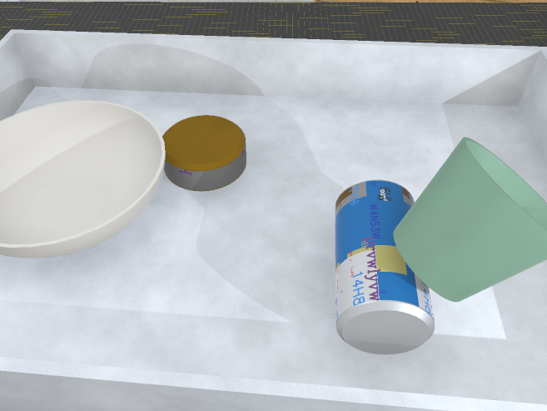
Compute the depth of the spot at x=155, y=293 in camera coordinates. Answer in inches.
Depth: 16.0 inches.
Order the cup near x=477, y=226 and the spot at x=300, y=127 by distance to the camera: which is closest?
The cup near x=477, y=226.
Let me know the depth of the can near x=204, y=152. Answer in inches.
About 18.7 inches from the camera.
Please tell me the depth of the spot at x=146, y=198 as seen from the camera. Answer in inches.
The camera is 16.3 inches from the spot at x=146, y=198.
